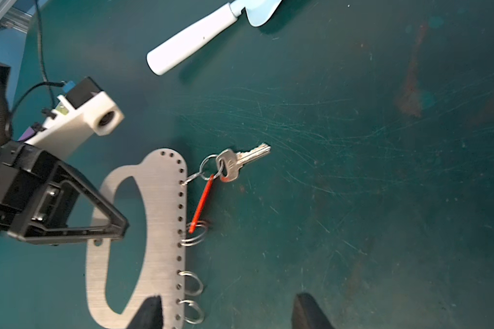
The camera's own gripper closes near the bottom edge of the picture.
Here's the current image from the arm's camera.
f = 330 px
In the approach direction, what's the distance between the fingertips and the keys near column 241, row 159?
16.9 cm along the approach axis.
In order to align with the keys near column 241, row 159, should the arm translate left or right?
I'd say right.
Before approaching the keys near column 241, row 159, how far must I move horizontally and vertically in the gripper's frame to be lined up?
You'd move 1.8 cm to the right and 5.9 cm down.
